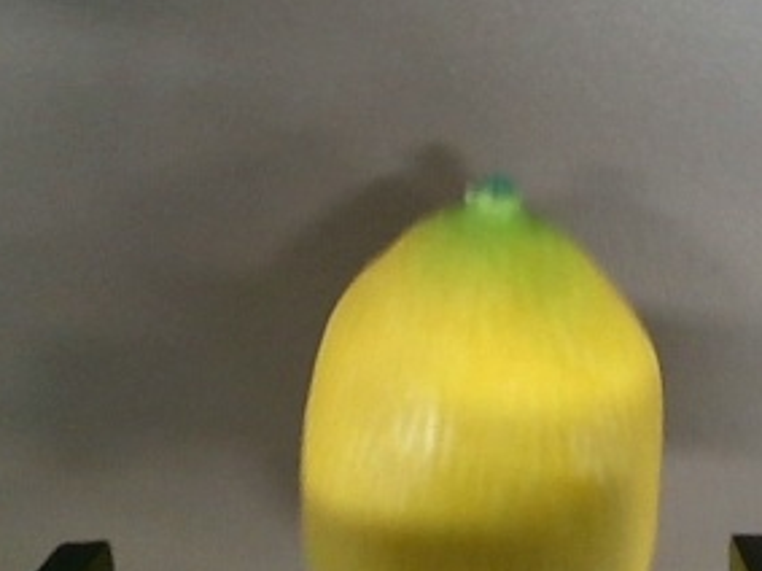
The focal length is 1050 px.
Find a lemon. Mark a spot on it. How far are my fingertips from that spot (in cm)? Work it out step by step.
Where the fingertips would meet: at (425, 550), depth: about 16.4 cm
Lemon: at (483, 397), depth: about 14.1 cm
Ahead = object depth - fingertip depth = 14.1 - 16.4 = -2.3 cm
Right of the fingertips: about 0.9 cm
Down from the fingertips: about -2.9 cm
Straight-line distance = sqrt(ahead^2 + right^2 + down^2) = sqrt((-2.3)^2 + 0.9^2 + (-2.9)^2) = 3.8 cm
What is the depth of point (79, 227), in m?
0.185
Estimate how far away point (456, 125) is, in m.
0.178
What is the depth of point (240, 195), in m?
0.182
